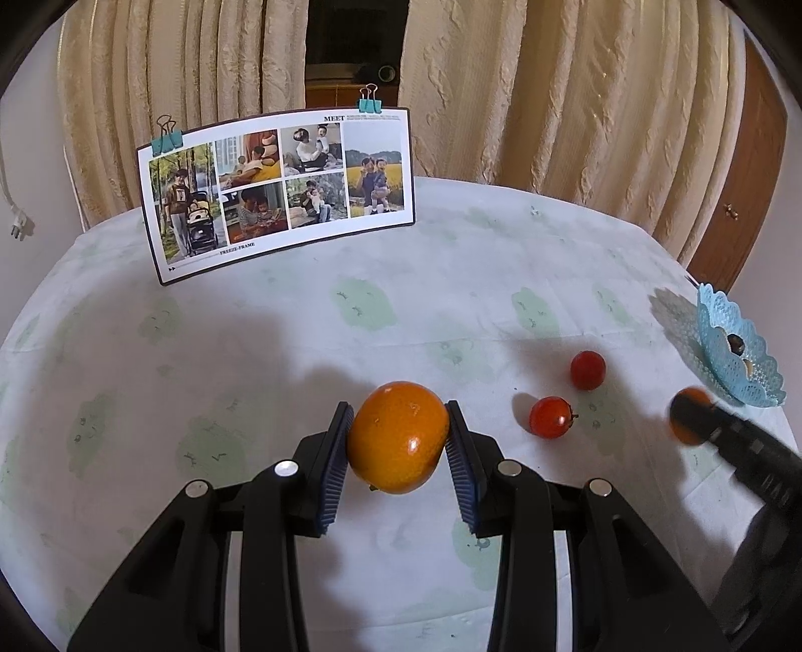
Give your best guess for how wide the large round orange mandarin at 399,431 is. In cm, please. Reply in plain English.

Width-wise, the large round orange mandarin at 399,431 comes in at 3 cm.

how far away is the large round orange mandarin at 399,431 from the camera in this shot
In cm, please. Reply in plain English.

The picture puts the large round orange mandarin at 399,431 at a depth of 9 cm.

Please tell me the depth of the photo collage board as seen from the camera. In cm, please. Reply in plain English.

The photo collage board has a depth from the camera of 25 cm.

